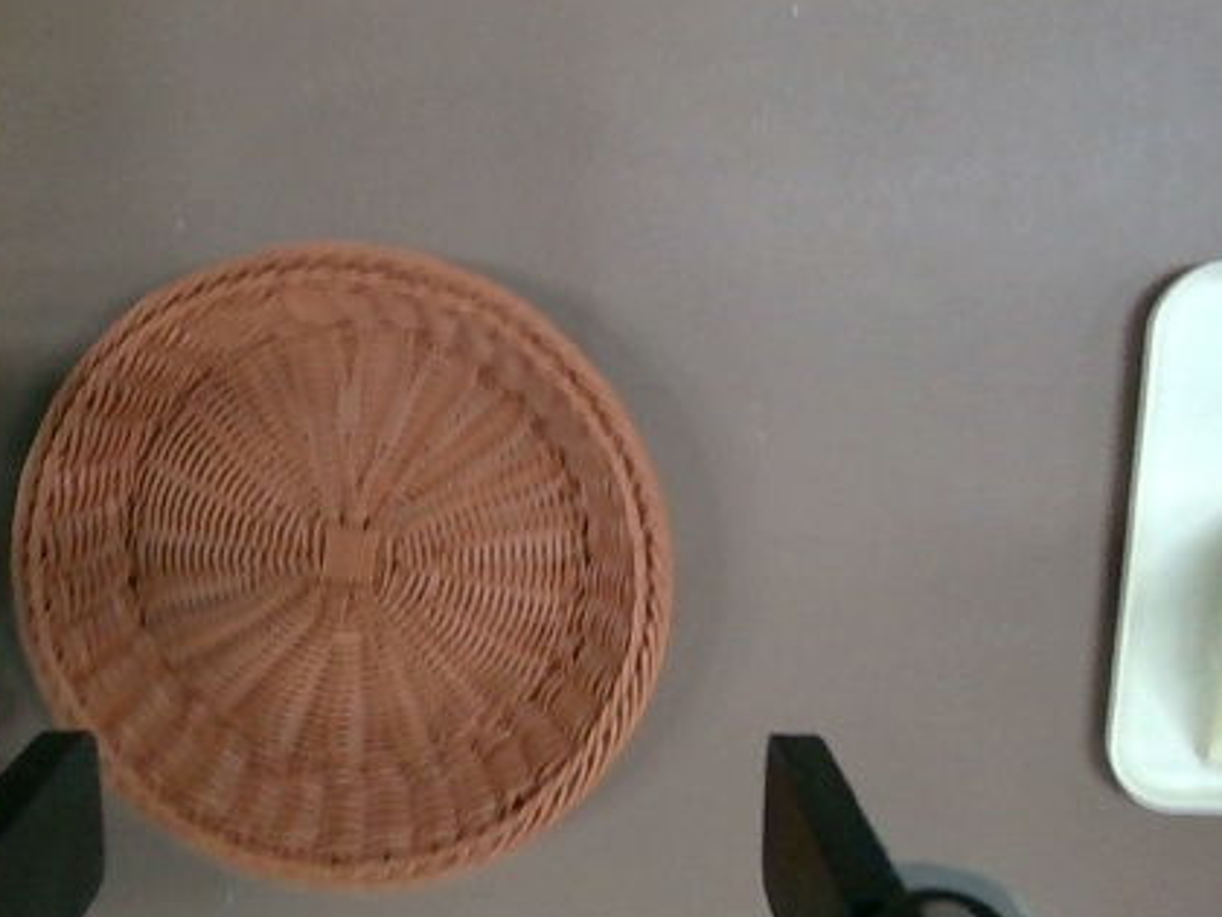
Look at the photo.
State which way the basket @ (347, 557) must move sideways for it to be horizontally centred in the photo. right
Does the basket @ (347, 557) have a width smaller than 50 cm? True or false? true
